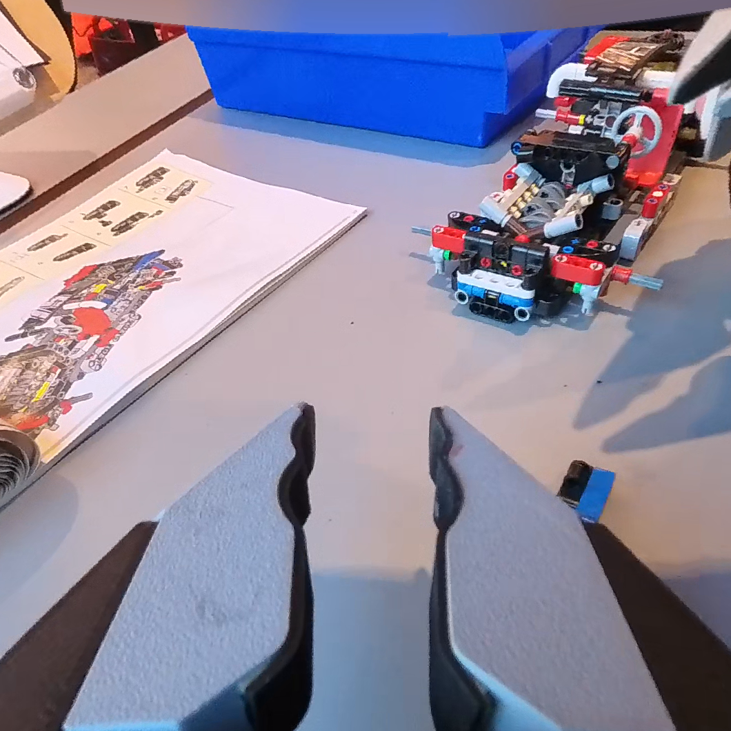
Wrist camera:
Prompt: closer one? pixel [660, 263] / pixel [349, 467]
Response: pixel [349, 467]

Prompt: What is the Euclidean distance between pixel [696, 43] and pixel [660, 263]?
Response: 5.8 inches

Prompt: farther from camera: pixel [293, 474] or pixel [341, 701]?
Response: pixel [341, 701]

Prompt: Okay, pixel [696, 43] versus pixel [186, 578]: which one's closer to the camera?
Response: pixel [186, 578]

